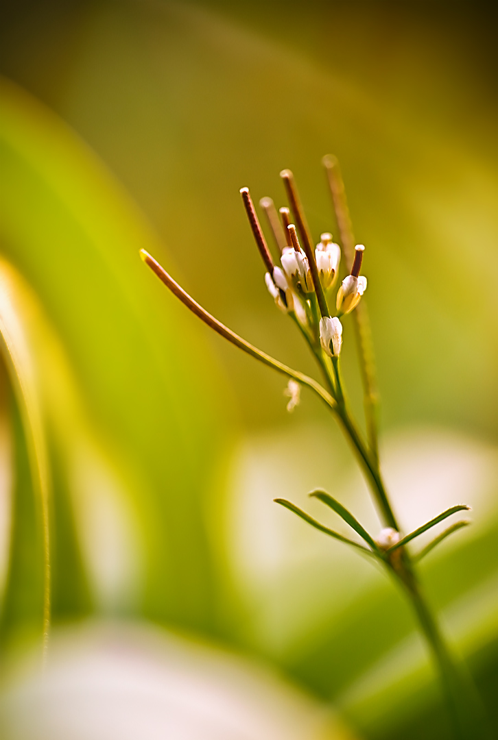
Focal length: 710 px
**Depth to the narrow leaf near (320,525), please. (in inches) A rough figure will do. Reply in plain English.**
Looks like 2 inches.

